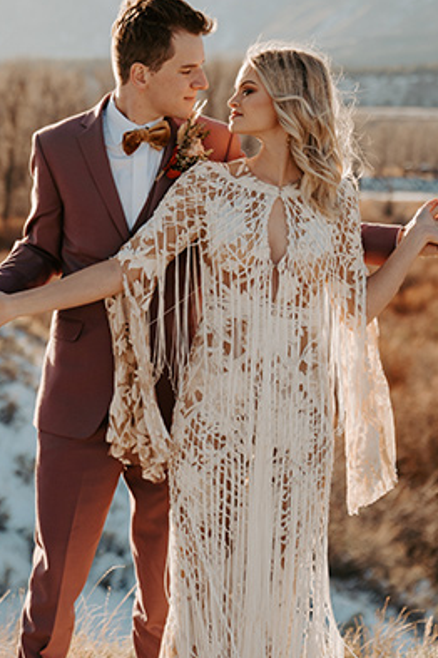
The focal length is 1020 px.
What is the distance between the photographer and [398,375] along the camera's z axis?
1950cm

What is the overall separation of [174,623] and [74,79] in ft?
149

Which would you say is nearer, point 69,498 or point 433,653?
point 69,498

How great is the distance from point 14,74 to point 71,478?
4427cm

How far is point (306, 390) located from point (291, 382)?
0.19 feet

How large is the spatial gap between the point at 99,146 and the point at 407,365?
56.9ft

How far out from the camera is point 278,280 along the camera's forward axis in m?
2.82

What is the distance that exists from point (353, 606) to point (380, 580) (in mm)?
868

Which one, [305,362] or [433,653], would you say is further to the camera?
[433,653]

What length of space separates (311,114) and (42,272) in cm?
96

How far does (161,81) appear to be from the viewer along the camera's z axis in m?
2.92

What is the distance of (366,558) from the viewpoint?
34.7 feet

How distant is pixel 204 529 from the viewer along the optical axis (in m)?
2.84

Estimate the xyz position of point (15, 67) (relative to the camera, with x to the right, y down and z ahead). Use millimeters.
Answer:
(-9307, -11956, 46137)

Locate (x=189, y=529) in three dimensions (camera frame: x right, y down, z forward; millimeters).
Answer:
(-82, 559, 2858)

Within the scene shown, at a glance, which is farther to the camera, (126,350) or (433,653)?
(433,653)

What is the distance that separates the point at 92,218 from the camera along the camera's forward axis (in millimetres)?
2988

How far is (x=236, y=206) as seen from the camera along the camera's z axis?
2773 millimetres

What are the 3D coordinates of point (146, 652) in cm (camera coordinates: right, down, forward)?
(-23, 100, 320)

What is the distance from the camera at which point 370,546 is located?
10.8 m

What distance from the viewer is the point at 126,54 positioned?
9.63 feet
